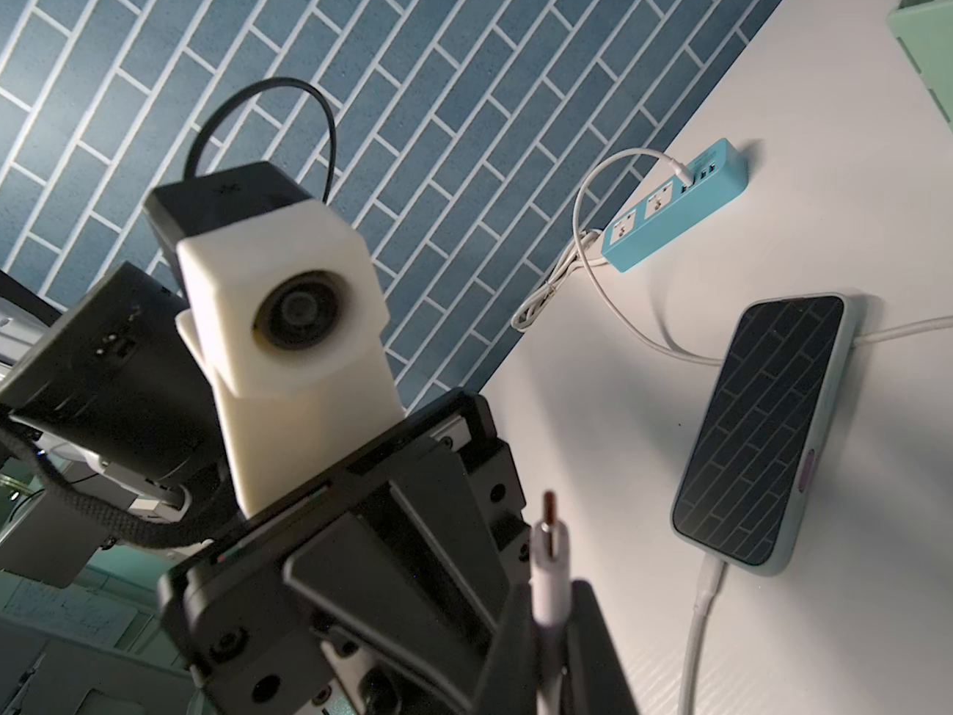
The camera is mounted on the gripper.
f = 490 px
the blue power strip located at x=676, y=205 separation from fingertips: 0.418 m
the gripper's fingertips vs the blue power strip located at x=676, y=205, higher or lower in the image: lower
